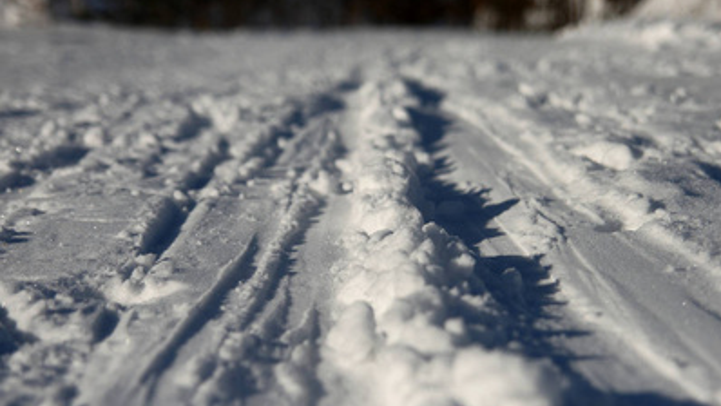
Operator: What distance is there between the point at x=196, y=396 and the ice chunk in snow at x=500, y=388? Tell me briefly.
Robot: Close to 17.4 centimeters.
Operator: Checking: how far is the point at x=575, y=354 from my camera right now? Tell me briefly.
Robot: It's about 49.3 centimeters away.
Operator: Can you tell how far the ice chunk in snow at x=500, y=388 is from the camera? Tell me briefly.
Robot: 43.7 centimeters or so.
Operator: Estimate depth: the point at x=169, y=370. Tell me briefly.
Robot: I'd say 49.0 centimeters.
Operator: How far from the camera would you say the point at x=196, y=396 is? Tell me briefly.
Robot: Roughly 47.1 centimeters from the viewpoint.
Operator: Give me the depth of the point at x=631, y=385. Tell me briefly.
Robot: Maybe 46.7 centimeters.
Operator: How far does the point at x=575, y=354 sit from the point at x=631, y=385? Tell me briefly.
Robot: Close to 3.9 centimeters.
